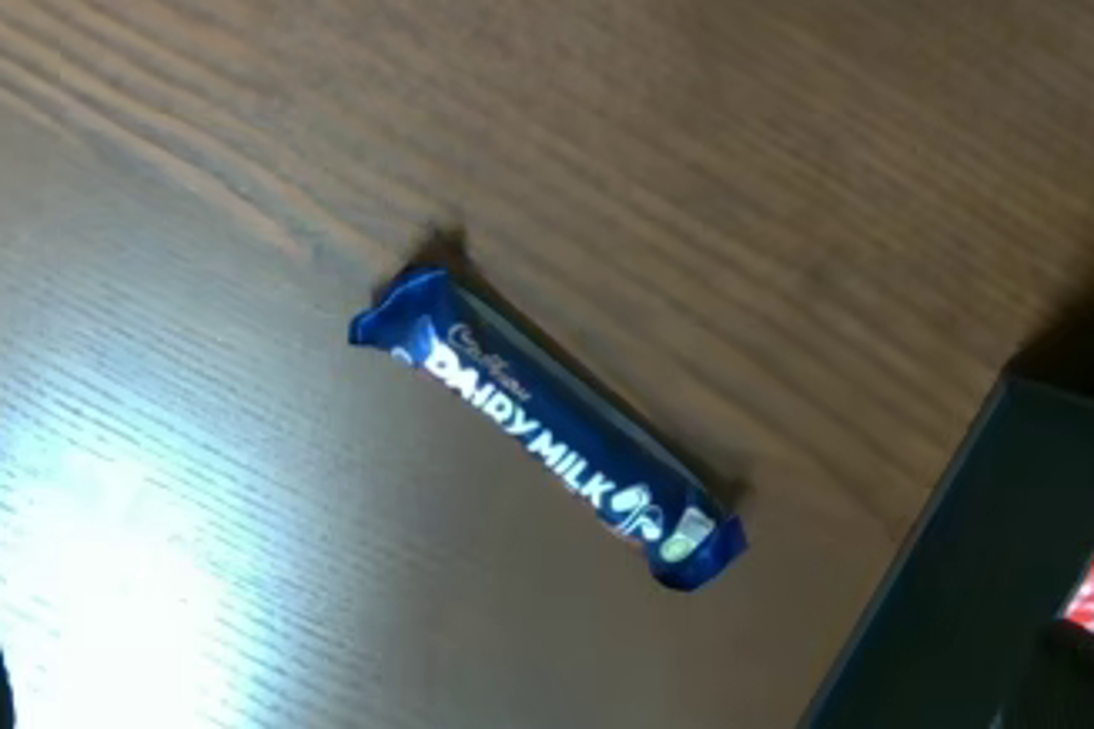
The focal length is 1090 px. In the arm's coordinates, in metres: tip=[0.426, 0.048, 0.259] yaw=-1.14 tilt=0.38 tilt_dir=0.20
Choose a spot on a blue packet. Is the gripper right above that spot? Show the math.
Blue packet: pixel (433, 319)
Where the gripper would land: (421, 332)
Gap right in the picture: about 0.003 m
Gap up in the picture: about 0.004 m
Picture right, in the arm's axes = (cos(yaw), sin(yaw)) = (cos(-1.14), sin(-1.14)) = (0.418, -0.909)
Picture up, in the arm's axes = (-sin(yaw), cos(yaw)) = (0.909, 0.418)
Move = gap right * picture right + gap up * picture up = 0.003 * (0.418, -0.909) + 0.004 * (0.909, 0.418) = (0.005, -0.001) m
New position = tip + move = (0.426, 0.048) + (0.005, -0.001) = (0.431, 0.047) m
Length of the move = sqrt(0.005^2 + (-0.001)^2) = 0.005 m
Lined up (within 0.02 m)? 0.005 < 0.02, so yes
